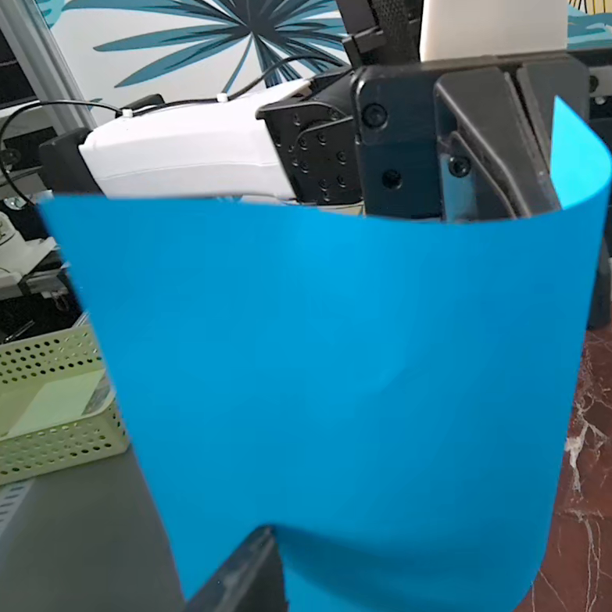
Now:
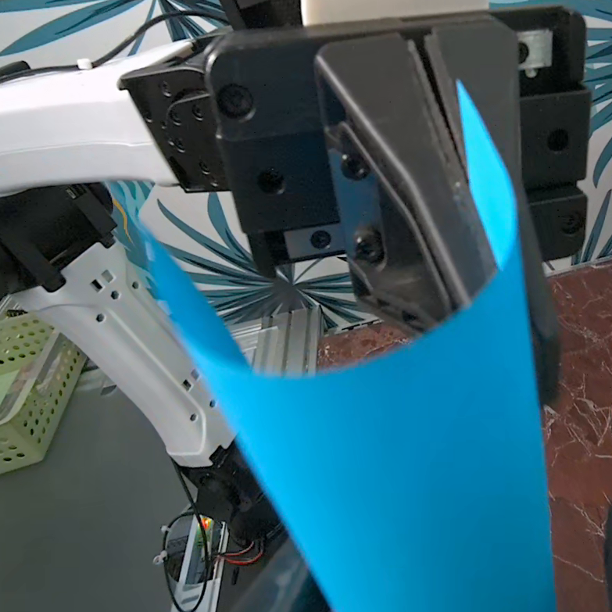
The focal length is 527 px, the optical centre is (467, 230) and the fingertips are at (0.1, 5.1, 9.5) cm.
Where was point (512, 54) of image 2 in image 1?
[585, 84]
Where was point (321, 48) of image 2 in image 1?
[440, 76]
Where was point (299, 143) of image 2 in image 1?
[417, 149]
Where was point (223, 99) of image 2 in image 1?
[365, 114]
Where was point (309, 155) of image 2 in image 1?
[423, 159]
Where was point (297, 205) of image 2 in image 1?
[409, 199]
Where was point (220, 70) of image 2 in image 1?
[365, 93]
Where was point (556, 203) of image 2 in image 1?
out of view
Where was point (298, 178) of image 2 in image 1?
[412, 177]
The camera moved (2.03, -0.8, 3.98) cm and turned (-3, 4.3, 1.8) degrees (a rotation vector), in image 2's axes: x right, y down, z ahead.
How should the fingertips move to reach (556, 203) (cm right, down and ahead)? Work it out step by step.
Match in image 1: out of view, so can't triangulate
Depth ~ 15.8 cm
Right of the camera = (x - centre x) * depth / focal length = (556 - 467) * 15.8 / 527 = 2.7 cm
Down from the camera = (y - centre y) * depth / focal length = (203 - 230) * 15.8 / 527 = -0.8 cm
From the fingertips = (right, down, depth) - fingertips = (2.7, -0.8, 15.8) - (0.1, 5.1, 9.5) = (2.6, -5.9, 6.3) cm
Would the fingertips close on that exact spot? no
